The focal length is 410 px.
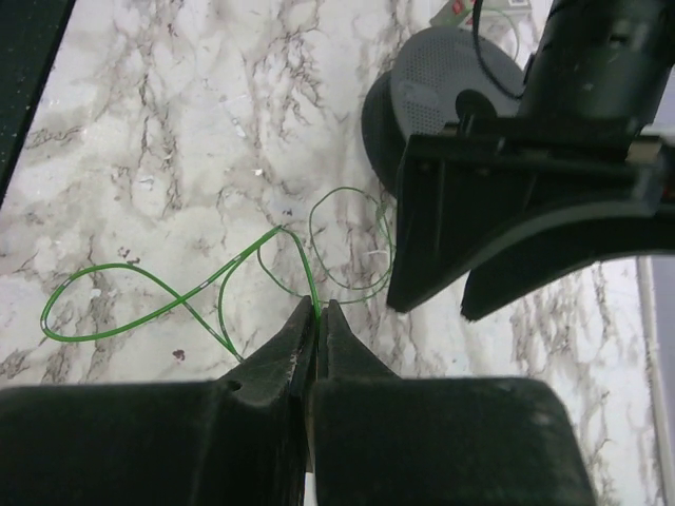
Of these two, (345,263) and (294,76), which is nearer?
(345,263)

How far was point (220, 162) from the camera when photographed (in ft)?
1.204

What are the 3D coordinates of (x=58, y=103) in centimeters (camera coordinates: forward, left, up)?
(32.6, 22.5, 12.2)

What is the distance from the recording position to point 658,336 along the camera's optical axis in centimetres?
55.5

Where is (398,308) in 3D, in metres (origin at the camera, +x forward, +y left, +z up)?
(0.210, -0.029, -0.026)

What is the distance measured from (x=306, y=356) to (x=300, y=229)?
11.56 inches

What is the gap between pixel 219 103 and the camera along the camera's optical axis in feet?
1.246

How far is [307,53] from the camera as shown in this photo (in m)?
0.431

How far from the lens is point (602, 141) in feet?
0.495

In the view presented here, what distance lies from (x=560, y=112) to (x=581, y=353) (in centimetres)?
40.9

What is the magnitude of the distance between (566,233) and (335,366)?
18.8cm

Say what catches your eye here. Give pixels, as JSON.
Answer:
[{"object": "cable", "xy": [159, 306]}]

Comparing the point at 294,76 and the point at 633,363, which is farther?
the point at 633,363

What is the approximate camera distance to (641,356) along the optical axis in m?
0.530

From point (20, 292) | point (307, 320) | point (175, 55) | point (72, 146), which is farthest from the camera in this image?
point (175, 55)

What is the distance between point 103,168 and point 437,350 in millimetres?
339

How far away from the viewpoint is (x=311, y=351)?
3.91 inches

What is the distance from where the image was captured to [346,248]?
39.7cm
